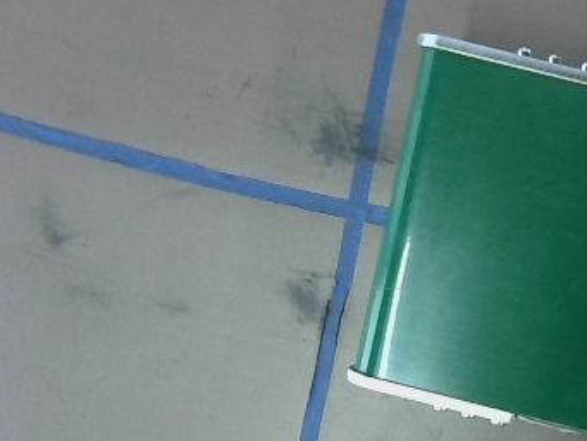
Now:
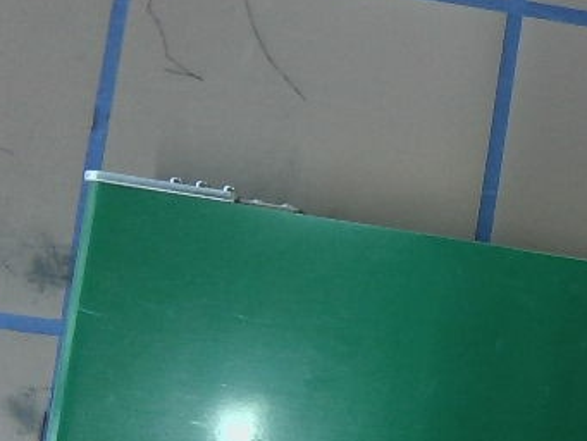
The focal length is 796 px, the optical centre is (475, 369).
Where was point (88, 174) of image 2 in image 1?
[424, 38]
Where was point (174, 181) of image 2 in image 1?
[523, 54]
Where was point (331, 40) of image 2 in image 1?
out of view
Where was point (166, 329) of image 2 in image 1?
[503, 236]
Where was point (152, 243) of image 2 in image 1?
[495, 131]
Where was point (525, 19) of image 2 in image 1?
out of view
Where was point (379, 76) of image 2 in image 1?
out of view
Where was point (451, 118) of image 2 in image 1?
out of view
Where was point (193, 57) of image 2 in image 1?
out of view
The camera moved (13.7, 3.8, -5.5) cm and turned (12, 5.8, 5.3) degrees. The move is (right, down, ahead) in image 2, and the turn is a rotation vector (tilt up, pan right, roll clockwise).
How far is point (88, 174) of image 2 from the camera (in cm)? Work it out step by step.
Same point in image 1: (424, 38)
Lens distortion: small
With the camera's turn undone = (424, 38) rotated by (-12, -5.8, -5.3) degrees = (326, 227)
Parallax in x = 326 - 88 = 238 px
Pixels from centre = 326 - 475 = -149 px
Depth = (focal length · move right - pixels from centre · move ahead) / parallax = (796 · 13.7 - (-149) · (-5.5)) / 238 = (10905.2 - 819.5) / 238 = 10085.7 / 238 = 42.4 cm
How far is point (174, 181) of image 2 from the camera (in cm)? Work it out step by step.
Same point in image 1: (523, 54)
Lens distortion: small
With the camera's turn undone = (523, 54) rotated by (-12, -5.8, -5.3) degrees = (422, 235)
Parallax in x = 422 - 174 = 248 px
Pixels from centre = 422 - 475 = -53 px
Depth = (focal length · move right - pixels from centre · move ahead) / parallax = (796 · 13.7 - (-53) · (-5.5)) / 248 = (10905.2 - 291.5) / 248 = 10613.7 / 248 = 42.8 cm
